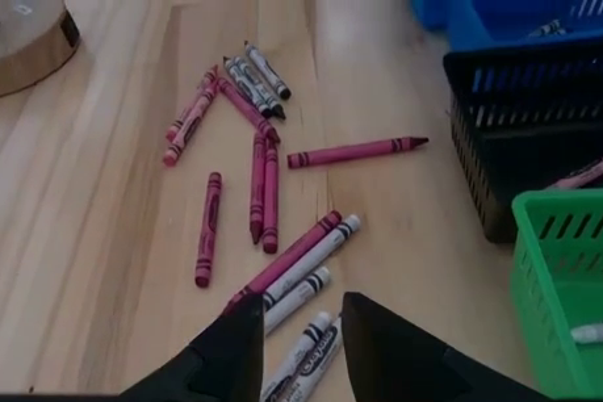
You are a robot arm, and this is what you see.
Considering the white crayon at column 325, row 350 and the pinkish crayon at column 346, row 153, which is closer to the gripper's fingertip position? the white crayon
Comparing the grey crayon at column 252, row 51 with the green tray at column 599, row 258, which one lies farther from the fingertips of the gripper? the grey crayon
